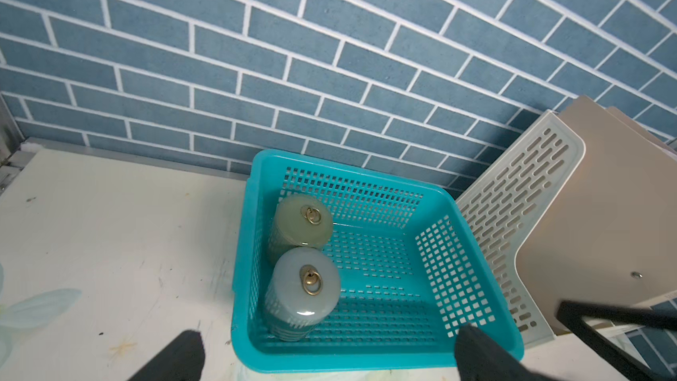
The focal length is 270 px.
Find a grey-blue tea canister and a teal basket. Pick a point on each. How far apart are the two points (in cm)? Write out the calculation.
Grey-blue tea canister: at (303, 290), depth: about 28.8 cm
Teal basket: at (327, 358), depth: about 24.5 cm
Offset across the image: about 4.9 cm
Depth offset = 28.8 - 24.5 = 4.3 cm
Straight-line distance = sqrt(offset across the image^2 + depth offset^2) = sqrt(4.9^2 + 4.3^2) = 6.5 cm
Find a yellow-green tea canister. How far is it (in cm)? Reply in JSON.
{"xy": [303, 222], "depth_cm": 34.6}
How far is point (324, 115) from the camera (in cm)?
44.0
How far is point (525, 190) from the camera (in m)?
0.430
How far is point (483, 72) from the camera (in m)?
0.412
